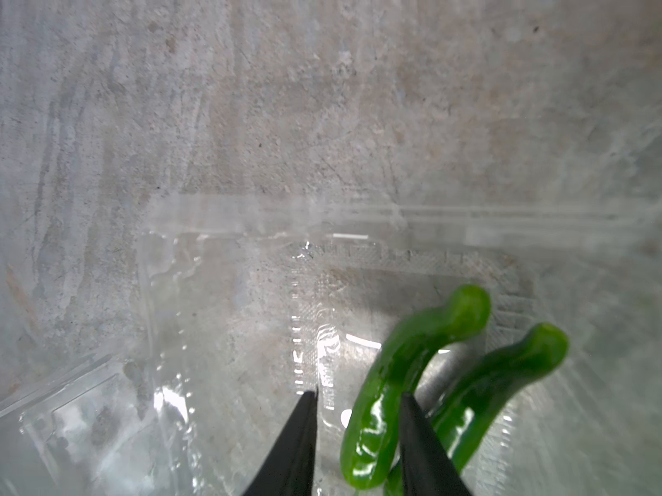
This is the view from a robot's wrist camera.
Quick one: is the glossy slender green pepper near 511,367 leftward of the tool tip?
no

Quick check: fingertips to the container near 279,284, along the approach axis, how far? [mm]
54 mm

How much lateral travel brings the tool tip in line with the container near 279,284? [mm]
45 mm left

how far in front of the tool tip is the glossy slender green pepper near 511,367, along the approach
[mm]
10 mm

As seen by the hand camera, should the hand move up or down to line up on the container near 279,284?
up

